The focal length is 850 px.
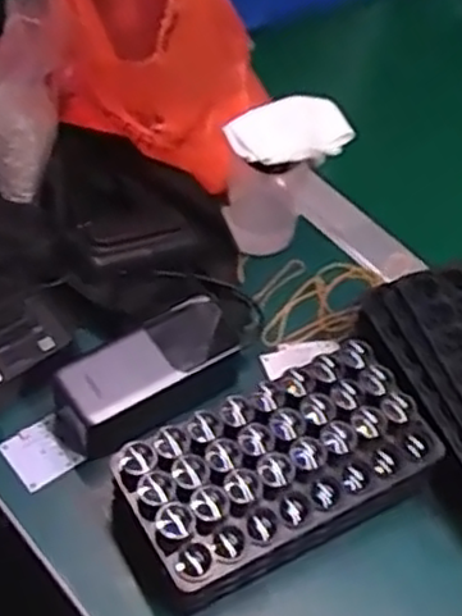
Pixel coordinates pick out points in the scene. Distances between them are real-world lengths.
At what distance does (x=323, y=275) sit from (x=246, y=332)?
0.280ft

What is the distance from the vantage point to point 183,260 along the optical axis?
2.113 feet

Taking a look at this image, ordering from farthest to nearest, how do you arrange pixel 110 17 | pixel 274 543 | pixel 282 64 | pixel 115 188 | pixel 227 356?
pixel 282 64 → pixel 110 17 → pixel 115 188 → pixel 227 356 → pixel 274 543

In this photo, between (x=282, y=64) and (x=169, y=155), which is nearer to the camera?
(x=169, y=155)

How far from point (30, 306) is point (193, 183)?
17.5 cm

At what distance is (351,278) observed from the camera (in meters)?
0.69

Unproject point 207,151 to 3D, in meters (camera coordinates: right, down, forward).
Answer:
(-0.018, -0.119, 0.673)

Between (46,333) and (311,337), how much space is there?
0.20 meters

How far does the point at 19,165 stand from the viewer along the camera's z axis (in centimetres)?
69.1

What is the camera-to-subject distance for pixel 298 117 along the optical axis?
61.8 cm

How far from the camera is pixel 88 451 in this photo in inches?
22.51

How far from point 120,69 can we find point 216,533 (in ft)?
1.03

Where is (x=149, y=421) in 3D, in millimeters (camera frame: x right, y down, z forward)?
(-56, 78, 573)

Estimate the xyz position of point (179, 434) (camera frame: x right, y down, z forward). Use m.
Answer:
(-0.032, 0.078, 0.519)

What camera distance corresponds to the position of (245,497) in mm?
501

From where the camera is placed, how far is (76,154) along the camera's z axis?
682 millimetres

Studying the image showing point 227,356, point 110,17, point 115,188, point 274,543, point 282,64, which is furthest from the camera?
point 282,64

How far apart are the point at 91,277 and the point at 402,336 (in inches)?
8.97

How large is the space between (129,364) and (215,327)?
0.06 m

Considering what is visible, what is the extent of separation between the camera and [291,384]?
556mm

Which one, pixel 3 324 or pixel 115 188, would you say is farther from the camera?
pixel 115 188

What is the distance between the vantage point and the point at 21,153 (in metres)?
0.68

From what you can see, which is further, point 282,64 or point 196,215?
point 282,64
